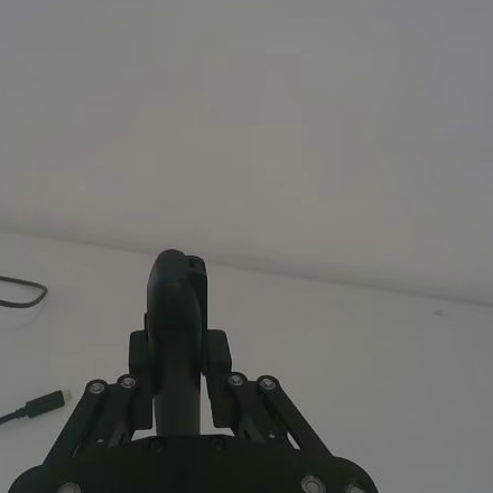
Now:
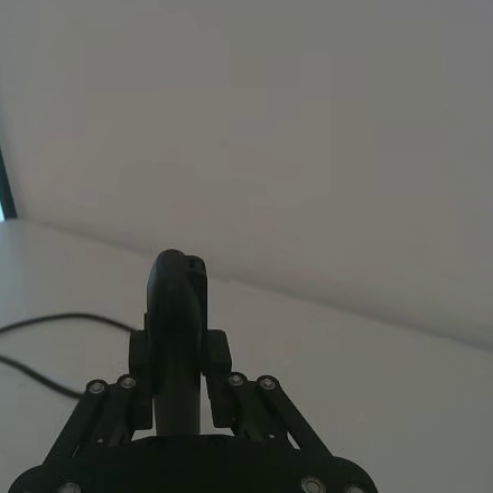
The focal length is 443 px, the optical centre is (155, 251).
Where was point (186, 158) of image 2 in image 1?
[53, 152]
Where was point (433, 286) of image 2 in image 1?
[229, 240]
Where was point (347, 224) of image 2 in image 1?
[176, 201]
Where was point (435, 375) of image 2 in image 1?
[230, 290]
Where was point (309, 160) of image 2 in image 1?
[149, 155]
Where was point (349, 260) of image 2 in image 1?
[177, 227]
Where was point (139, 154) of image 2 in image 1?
[10, 147]
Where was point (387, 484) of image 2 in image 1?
hidden
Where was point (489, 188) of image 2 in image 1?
[255, 174]
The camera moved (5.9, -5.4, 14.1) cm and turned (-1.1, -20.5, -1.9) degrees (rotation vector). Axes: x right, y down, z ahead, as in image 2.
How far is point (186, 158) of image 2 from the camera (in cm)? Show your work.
In image 1: (53, 152)
Lens distortion: small
Corrected for the turn = (53, 152) rotated by (1.1, 20.5, 1.9) degrees = (217, 144)
Disparity in x = 217 − 186 = 31 px
Pixels from centre = 217 − 155 = 62 px
Depth = (focal length × move right − pixels from centre × move ahead) ÷ disparity = (443 × 5.9 − 62 × 14.1) ÷ 31 = (2613.7 − 874.2) ÷ 31 = 1739.5 ÷ 31 = 56.1 cm
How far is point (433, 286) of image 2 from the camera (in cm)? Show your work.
In image 1: (229, 240)
Lens distortion: small
Corrected for the turn = (229, 240) rotated by (1.1, 20.5, 1.9) degrees = (411, 235)
Disparity in y = 235 − 286 = -51 px
Pixels from centre = 235 − 251 = -16 px
Depth = (focal length × move down − pixels from centre × move ahead) ÷ disparity = (443 × (-5.4) − (-16) × 14.1) ÷ (-51) = (-2392.2 − (-225.6)) ÷ (-51) = -2166.6 ÷ (-51) = 42.5 cm
